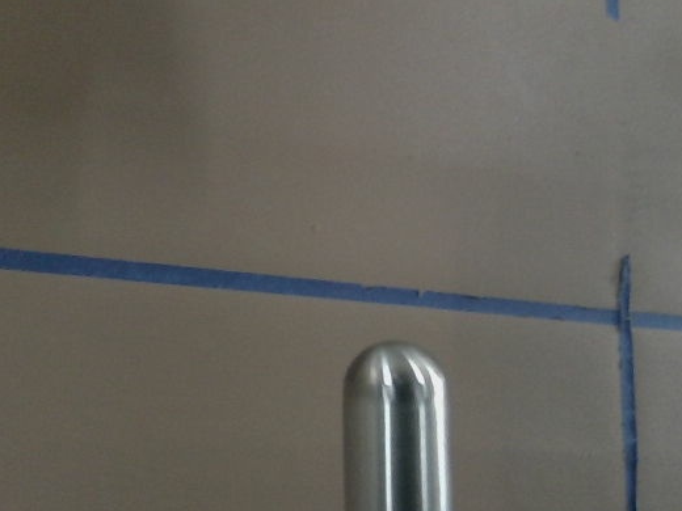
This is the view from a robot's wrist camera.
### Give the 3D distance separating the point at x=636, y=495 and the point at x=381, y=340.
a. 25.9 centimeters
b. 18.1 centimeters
b.

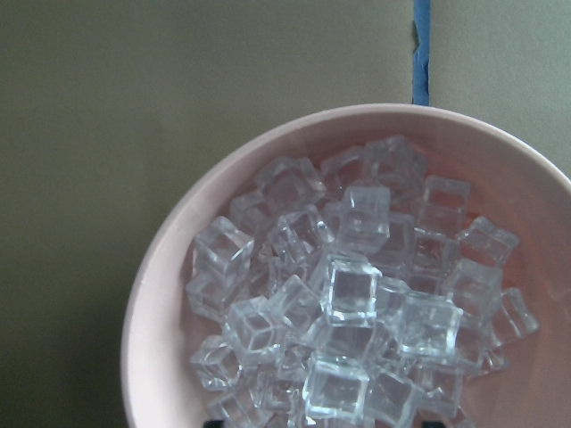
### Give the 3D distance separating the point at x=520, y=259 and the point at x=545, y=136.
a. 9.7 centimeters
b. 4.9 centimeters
a.

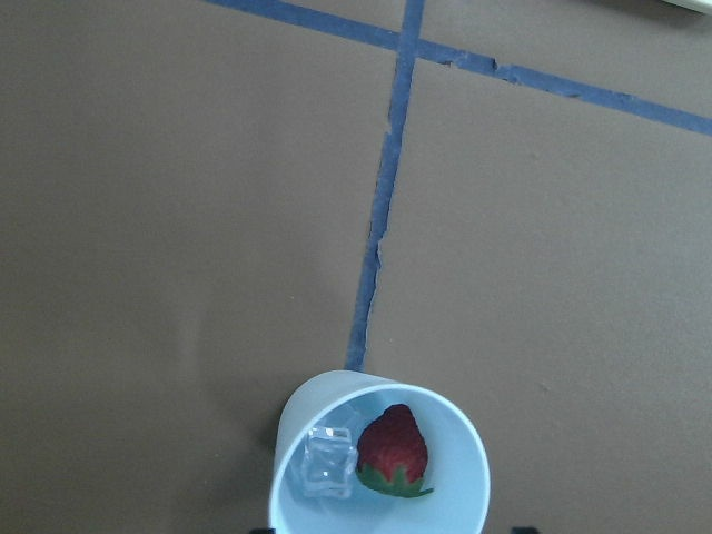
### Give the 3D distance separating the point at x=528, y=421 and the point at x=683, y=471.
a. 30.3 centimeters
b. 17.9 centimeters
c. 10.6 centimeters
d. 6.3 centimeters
c.

